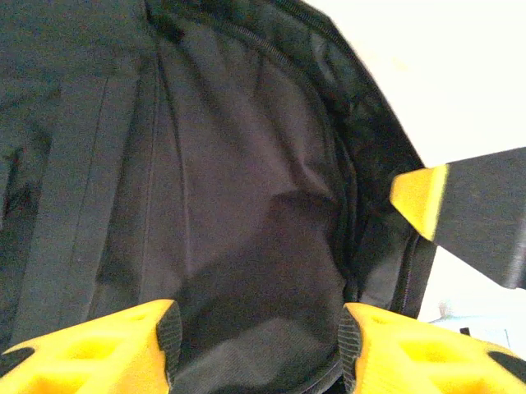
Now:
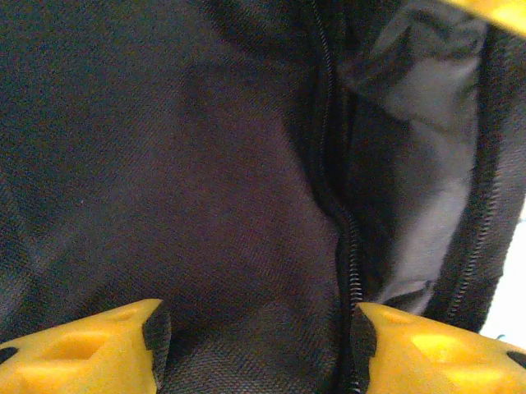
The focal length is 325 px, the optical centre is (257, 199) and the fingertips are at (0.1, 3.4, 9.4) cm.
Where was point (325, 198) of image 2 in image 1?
[340, 263]
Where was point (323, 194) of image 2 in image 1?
[339, 262]
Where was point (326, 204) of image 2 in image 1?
[340, 267]
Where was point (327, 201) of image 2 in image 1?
[341, 265]
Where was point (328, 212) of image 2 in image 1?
[341, 270]
